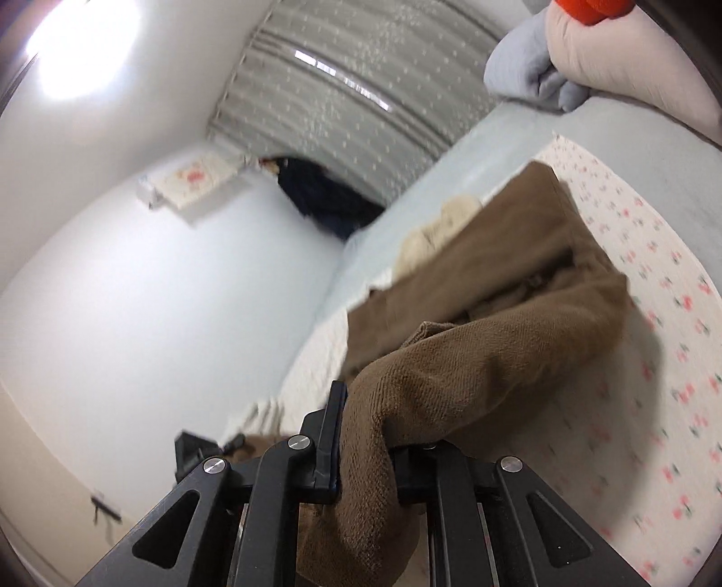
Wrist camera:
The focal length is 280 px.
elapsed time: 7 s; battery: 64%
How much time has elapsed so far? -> 7 seconds.
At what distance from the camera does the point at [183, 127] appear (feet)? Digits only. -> 5.6
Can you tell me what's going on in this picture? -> A black gripper is holding part of a brown cloth over a bed with a floral-patterned cover, with pillows and a grey patterned curtain in the background.
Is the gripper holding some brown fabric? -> Yes, it is.
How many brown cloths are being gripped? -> Just one.
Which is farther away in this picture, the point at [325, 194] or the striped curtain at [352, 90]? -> point at [325, 194]
